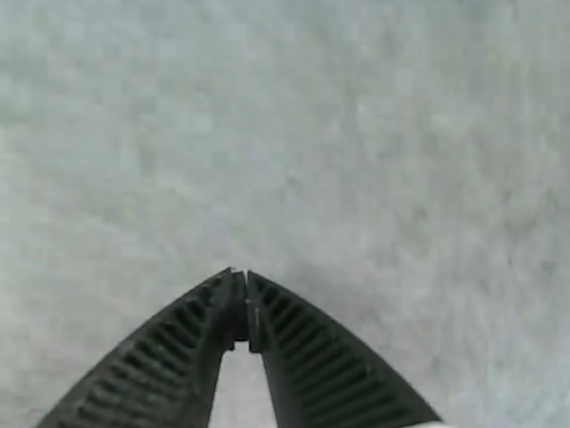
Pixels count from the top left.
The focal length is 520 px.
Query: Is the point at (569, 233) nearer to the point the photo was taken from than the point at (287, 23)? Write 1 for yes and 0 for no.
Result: 0
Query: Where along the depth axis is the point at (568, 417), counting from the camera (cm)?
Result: 18.2
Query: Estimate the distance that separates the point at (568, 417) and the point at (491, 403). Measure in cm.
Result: 3.0
